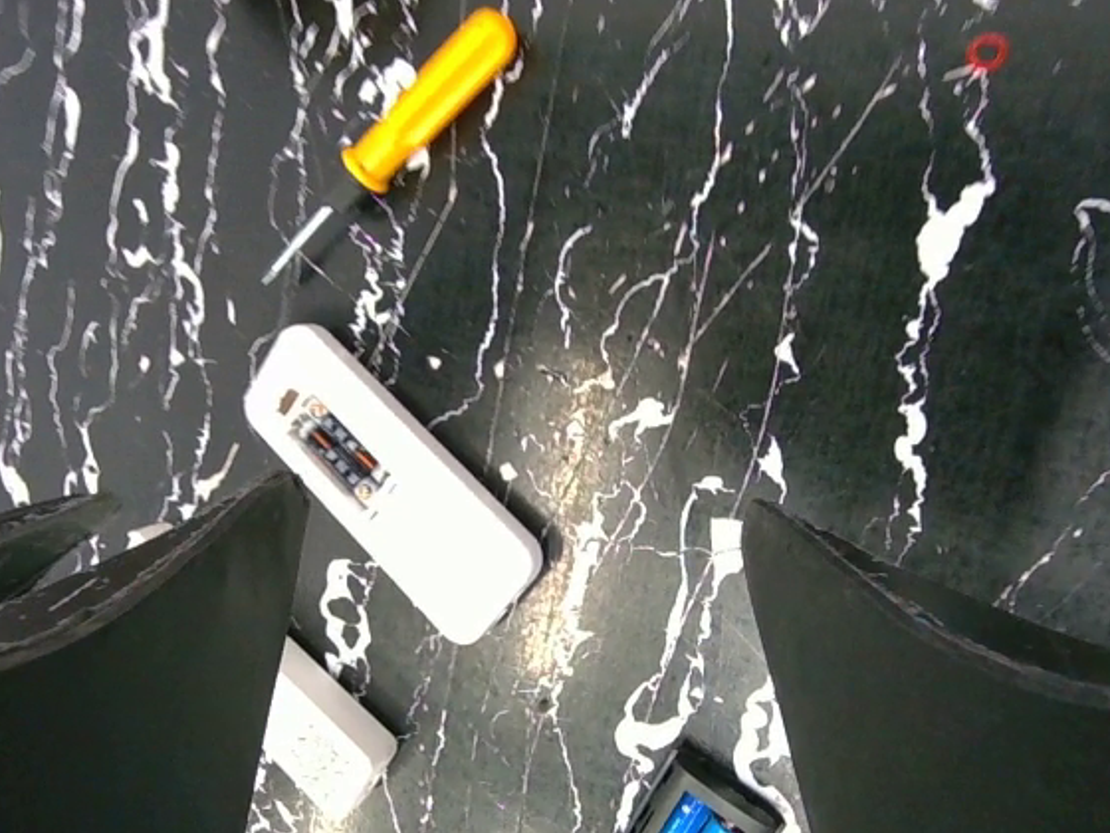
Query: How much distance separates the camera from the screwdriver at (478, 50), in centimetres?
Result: Depth: 25.0cm.
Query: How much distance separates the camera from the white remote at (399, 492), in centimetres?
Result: Depth: 27.3cm.
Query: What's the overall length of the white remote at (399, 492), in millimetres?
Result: around 131mm
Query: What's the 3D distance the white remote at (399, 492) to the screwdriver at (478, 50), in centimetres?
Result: Roughly 14.9cm.
